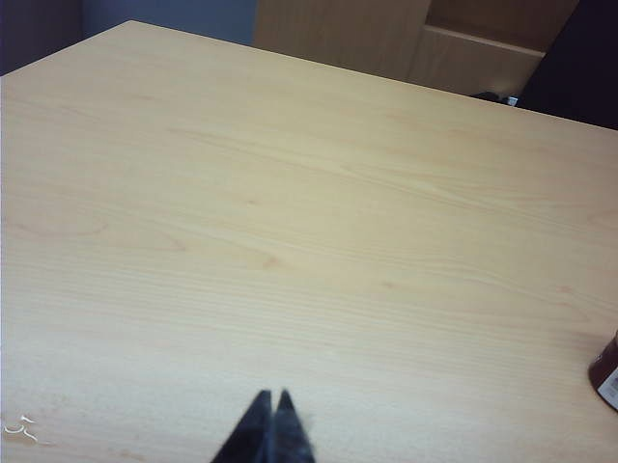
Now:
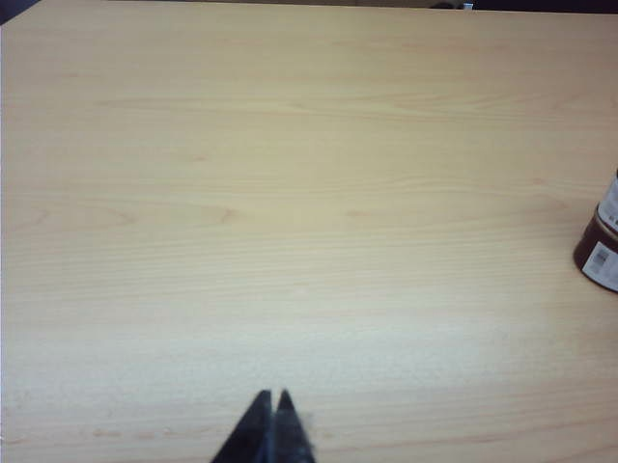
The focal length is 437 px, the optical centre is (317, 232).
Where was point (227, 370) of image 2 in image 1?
hidden
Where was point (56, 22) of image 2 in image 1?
[138, 44]
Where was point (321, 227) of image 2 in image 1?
[354, 292]
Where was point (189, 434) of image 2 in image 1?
out of view
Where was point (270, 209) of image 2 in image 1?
[310, 265]
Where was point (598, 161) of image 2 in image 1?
out of view
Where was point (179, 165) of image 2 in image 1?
[231, 204]
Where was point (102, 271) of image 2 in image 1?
[149, 293]
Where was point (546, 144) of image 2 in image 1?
[576, 254]
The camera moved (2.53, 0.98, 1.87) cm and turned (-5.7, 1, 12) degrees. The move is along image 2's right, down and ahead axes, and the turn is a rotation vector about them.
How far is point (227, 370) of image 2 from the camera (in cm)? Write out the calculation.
Same point in image 1: hidden, so can't triangulate
Estimated depth ≈ 22.6 cm
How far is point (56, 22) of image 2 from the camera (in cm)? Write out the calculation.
Same point in image 1: (138, 44)
Lens distortion: small
With the camera's turn undone = (138, 44) rotated by (5.7, -1, -12) degrees = (79, 34)
Shift in x = 79 − 56 = 23 px
Pixels from centre = 79 − 317 = -238 px
Depth = (focal length × move right − pixels from centre × move ahead) / shift = (437 × 2.53 − (-238) × 1.87) / 23 = (1105.61 − (-445.06)) / 23 = 1550.67 / 23 = 67.4 cm
